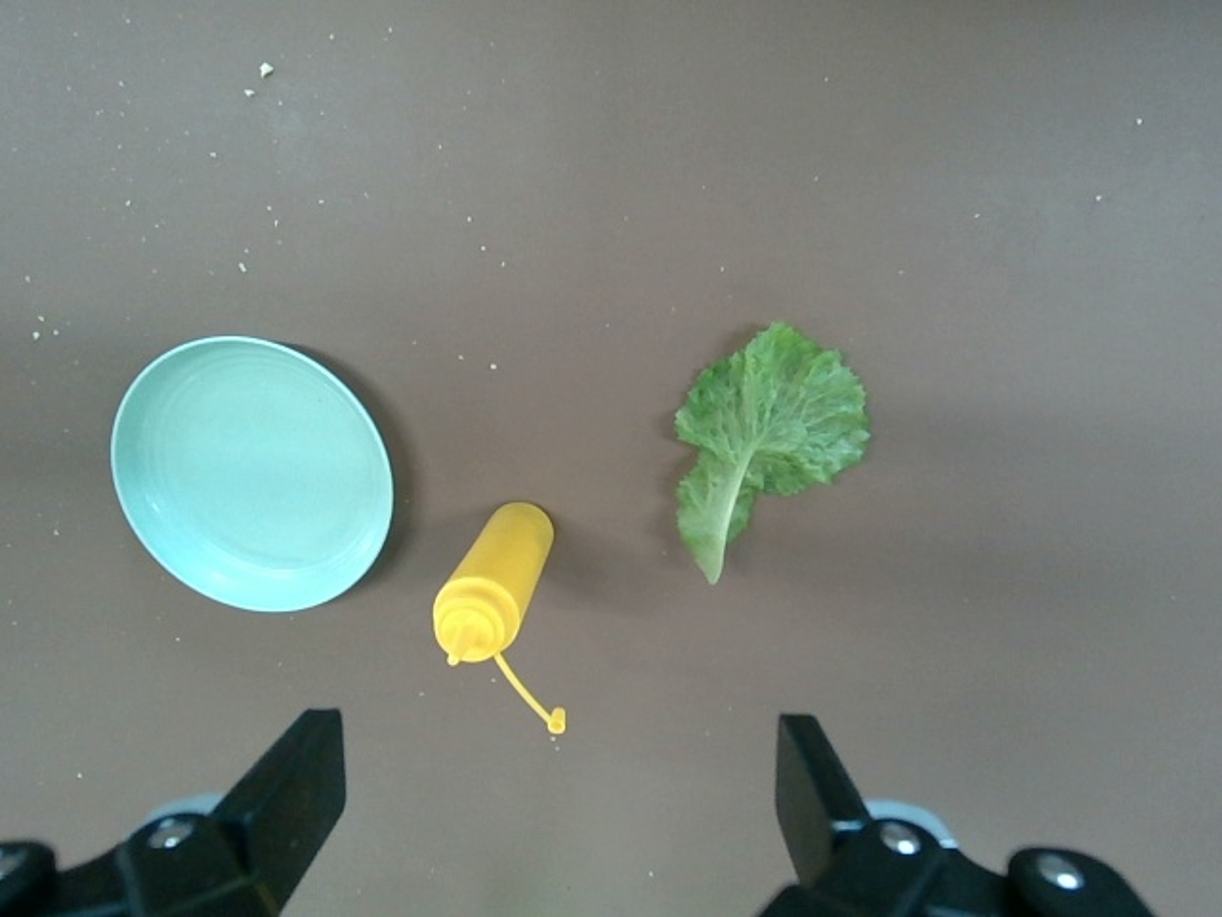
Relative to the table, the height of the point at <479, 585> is 13.2 centimetres.
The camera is 49.0 centimetres above the table.
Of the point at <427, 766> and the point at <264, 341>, the point at <427, 766> is lower.
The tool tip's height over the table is 35.0 centimetres.
